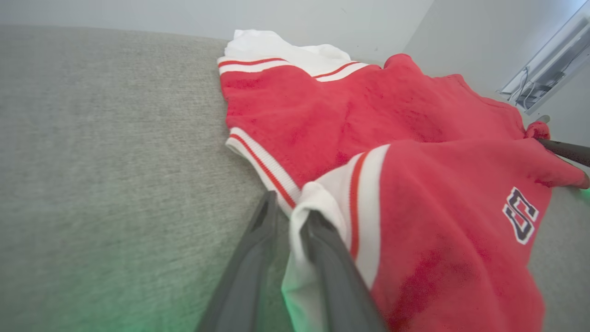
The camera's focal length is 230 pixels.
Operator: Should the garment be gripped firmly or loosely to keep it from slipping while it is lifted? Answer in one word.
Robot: Firmly
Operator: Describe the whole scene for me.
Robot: A crumpled red garment with white trim lies on a grey fabric-like surface, with a pale wall behind it. Dark gripper fingers at the bottom are close around a white edge of the garment, and another dark tool reaches in from the right.
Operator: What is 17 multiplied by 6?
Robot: 17 multiplied by 6 is 102.
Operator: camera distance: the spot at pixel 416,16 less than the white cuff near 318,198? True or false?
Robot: false
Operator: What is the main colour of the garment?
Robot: The garment is mainly red.
